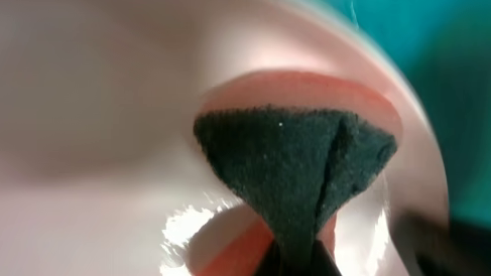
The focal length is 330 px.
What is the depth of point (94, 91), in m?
0.084
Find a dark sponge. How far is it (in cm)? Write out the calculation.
Pixel: (297, 158)
Edges: (225, 110), (344, 202)
Size in the image = sqrt((344 - 225)^2 + (202 - 110)^2) = 150 px
True size ≈ 4.6 cm
Depth = focal length * true size / size in the image = 330 * 4.6 / 150 = 10.1 cm
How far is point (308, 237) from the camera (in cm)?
9.1
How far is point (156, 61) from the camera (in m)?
0.086
